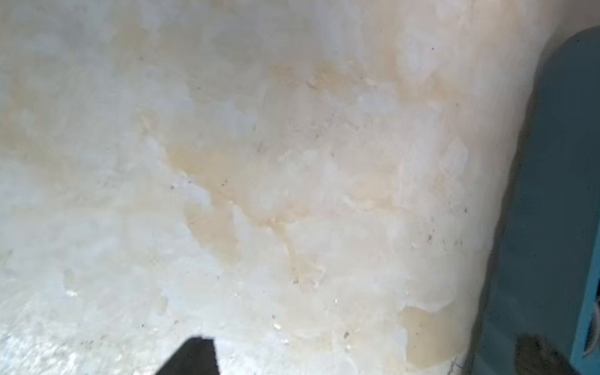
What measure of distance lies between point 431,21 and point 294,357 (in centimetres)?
15.0

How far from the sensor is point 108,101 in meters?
0.169

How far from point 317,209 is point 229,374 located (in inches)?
2.68

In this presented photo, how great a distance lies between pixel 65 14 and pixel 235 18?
56mm

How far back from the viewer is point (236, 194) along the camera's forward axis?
185 mm

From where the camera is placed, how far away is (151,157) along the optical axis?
175mm

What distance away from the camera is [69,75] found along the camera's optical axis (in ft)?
0.540

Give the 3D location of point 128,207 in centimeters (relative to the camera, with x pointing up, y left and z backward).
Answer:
(-0.5, 6.0, -17.7)

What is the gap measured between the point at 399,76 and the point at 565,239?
94mm

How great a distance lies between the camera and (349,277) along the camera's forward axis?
0.202m

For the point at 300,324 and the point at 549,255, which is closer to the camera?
the point at 549,255

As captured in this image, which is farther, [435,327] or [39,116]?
[435,327]

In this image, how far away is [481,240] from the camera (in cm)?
21.6

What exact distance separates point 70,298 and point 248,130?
8.0cm

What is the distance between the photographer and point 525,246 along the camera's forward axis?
19.2 centimetres

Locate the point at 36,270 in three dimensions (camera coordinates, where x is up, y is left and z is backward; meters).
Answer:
(-0.024, 0.086, -0.174)

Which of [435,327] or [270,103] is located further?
[435,327]

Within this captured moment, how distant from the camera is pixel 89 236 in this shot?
0.176 metres

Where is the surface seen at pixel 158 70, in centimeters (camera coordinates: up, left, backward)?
(4.1, 5.1, -17.0)

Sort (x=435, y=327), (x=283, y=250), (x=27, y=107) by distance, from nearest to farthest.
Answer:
(x=27, y=107), (x=283, y=250), (x=435, y=327)

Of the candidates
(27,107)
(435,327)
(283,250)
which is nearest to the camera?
(27,107)

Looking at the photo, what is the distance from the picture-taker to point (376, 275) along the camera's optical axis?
205mm

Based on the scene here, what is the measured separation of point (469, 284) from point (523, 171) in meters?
0.058
